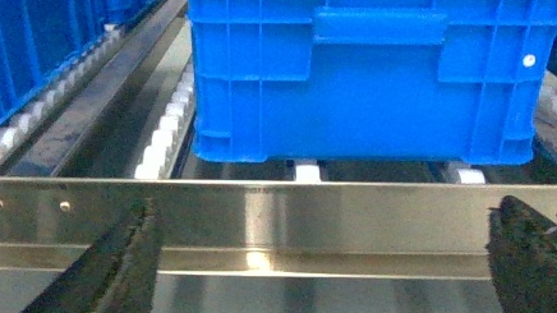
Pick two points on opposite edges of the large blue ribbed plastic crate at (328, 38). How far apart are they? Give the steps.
Real size ~ 29.7 cm
Endpoints: (191, 37), (553, 40)
Size in pixels = sqrt((553 - 191)**2 + (40 - 37)**2) = 362 px
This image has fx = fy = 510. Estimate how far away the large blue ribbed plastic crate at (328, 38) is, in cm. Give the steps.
Depth = focal length * real size / size in pixels = 510 * 29.7 / 362 = 41.8 cm
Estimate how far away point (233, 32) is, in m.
0.415
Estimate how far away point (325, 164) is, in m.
0.476
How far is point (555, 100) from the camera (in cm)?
60.9
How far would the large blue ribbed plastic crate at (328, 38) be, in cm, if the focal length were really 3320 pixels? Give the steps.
Depth = focal length * real size / size in pixels = 3320 * 29.7 / 362 = 272.4 cm
